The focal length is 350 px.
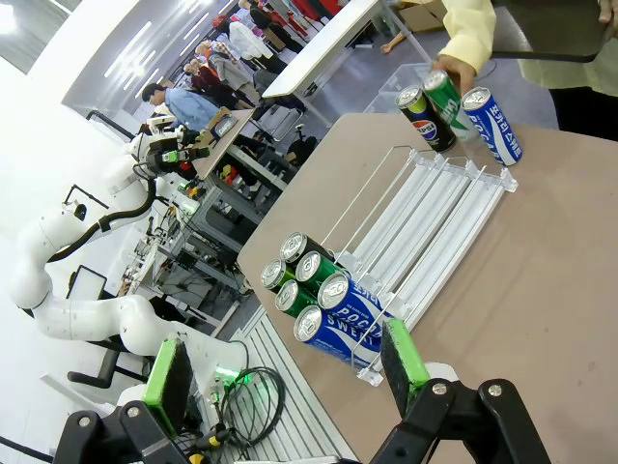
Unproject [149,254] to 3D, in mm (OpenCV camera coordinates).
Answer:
(-1278, 119, 2600)

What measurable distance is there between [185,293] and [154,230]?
760 millimetres

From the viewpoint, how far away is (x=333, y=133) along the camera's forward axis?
1071 mm

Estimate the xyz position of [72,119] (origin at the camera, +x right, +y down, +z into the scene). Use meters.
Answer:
(-2.845, -1.445, 3.369)

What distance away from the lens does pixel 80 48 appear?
3.10 m

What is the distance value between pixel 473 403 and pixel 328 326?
35.7cm

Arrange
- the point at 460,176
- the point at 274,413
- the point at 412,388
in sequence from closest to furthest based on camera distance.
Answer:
the point at 412,388
the point at 460,176
the point at 274,413

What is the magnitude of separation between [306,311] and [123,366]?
131.81 inches

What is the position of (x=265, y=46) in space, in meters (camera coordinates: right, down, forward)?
(-0.561, -2.425, 3.942)

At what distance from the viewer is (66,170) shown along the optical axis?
3.17m

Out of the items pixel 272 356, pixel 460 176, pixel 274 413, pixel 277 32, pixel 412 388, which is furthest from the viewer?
pixel 277 32

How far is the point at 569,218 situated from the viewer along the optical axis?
382mm

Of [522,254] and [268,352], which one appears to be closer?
[522,254]

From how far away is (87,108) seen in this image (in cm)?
390.3

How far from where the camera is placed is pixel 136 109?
185.68 inches

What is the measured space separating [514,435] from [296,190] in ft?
3.24

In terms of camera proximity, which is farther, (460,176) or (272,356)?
(272,356)

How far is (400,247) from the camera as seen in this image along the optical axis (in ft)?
1.95

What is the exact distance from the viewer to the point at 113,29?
126.95 inches

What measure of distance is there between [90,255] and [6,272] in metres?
1.13

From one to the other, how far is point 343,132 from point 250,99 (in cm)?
428.9

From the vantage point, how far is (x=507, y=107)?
1.72 meters

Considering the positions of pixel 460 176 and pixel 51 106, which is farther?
pixel 51 106
